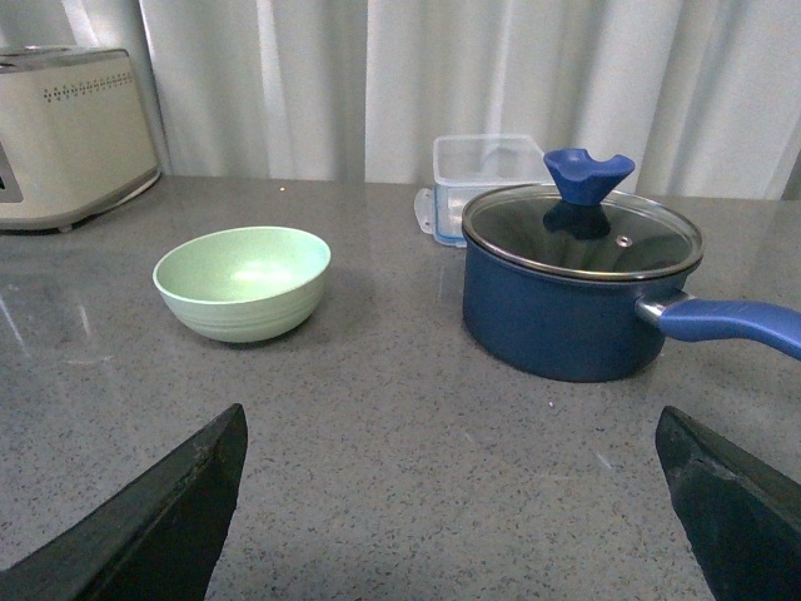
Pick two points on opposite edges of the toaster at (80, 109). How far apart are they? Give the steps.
Physical size ~ 19.7 cm
Edge pixels: (80, 48), (80, 219)
Size in pixels = 219 - 48 = 171 px
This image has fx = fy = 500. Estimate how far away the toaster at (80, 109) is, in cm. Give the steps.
Distance = focal length * physical size / size in pixels = 500 * 19.7 / 171 = 57.6 cm
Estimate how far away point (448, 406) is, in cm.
32.2
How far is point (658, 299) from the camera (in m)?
0.295
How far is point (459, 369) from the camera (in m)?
0.354
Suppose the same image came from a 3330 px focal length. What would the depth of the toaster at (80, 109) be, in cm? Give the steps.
Distance = focal length * physical size / size in pixels = 3330 * 19.7 / 171 = 383.6 cm
